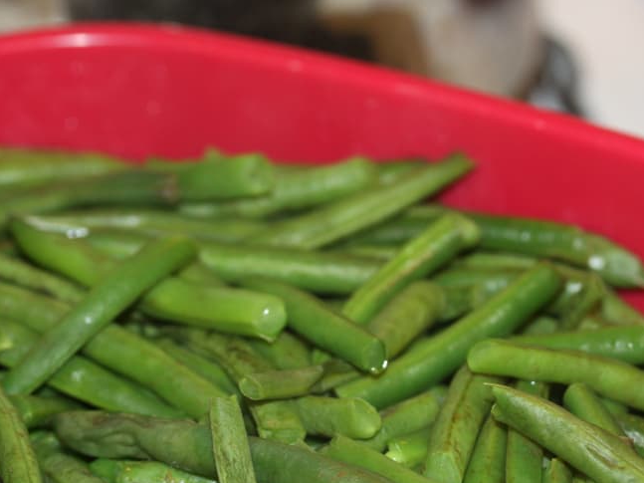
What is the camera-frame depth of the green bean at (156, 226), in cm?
70.6
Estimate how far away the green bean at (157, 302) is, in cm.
67.1
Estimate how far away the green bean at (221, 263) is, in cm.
68.5
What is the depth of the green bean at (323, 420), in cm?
64.1
